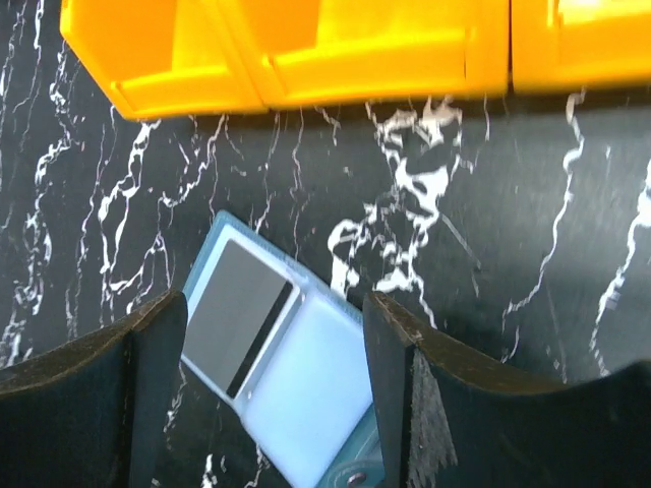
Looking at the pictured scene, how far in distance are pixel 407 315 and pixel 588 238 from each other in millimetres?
118

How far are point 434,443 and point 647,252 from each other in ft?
0.51

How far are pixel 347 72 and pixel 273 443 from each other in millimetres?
202

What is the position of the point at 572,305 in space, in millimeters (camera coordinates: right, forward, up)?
(105, 195, -26)

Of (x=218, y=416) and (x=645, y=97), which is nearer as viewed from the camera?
(x=645, y=97)

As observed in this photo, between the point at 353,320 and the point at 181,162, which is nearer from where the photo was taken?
the point at 353,320

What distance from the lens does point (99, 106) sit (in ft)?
1.17

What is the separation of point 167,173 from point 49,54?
0.21 m

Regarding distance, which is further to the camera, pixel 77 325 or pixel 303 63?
pixel 77 325

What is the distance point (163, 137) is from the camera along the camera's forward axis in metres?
0.32

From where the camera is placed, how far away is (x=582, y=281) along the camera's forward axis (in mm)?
193

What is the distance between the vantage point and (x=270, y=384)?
252 millimetres

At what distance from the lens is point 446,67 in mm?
185

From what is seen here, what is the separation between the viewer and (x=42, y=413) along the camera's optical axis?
0.06 m

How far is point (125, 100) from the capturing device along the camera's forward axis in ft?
0.91

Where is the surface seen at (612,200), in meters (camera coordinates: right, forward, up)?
(0.118, 0.189, 0.018)

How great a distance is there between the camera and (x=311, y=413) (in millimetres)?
237

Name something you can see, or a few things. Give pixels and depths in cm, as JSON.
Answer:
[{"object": "holder", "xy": [320, 377], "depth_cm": 23.6}]
